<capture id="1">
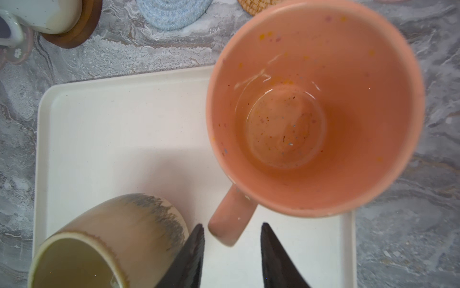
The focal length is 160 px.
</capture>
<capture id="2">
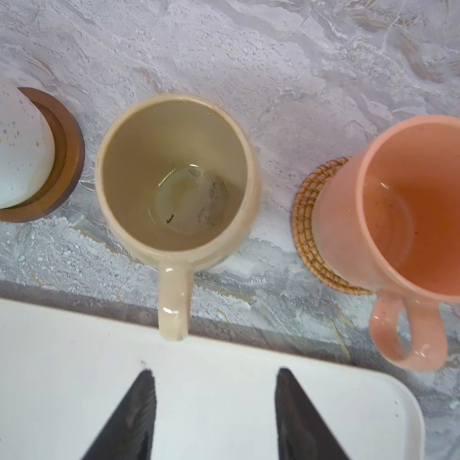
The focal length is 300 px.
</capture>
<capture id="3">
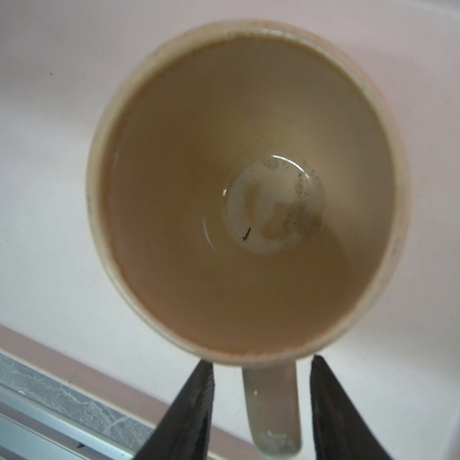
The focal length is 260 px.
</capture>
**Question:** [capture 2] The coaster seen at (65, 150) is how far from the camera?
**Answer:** 254 mm

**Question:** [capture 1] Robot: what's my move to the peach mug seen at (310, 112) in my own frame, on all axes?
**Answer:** 75 mm right, 42 mm up, 81 mm forward

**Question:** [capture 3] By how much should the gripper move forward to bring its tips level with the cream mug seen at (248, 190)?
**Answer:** 80 mm

